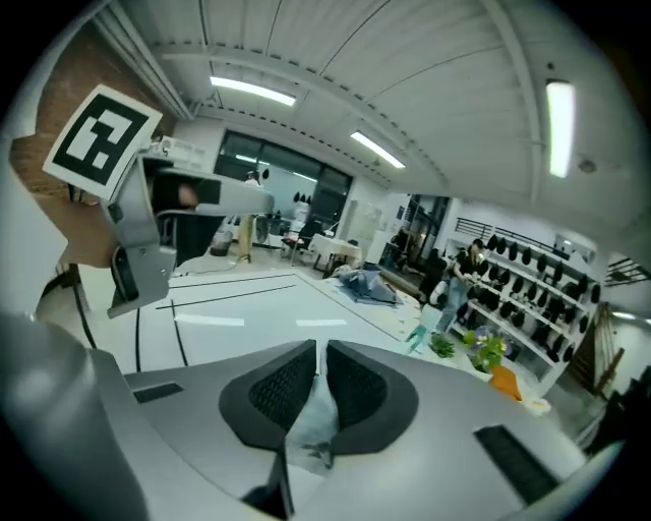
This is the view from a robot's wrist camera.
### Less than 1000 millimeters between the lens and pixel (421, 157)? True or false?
false

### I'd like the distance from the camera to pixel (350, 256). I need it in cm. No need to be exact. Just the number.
286

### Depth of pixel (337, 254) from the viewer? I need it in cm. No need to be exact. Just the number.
281

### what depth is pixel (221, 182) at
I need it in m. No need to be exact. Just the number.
0.10

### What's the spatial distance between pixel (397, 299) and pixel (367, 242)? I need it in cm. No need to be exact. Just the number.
331

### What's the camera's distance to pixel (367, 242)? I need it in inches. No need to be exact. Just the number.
161

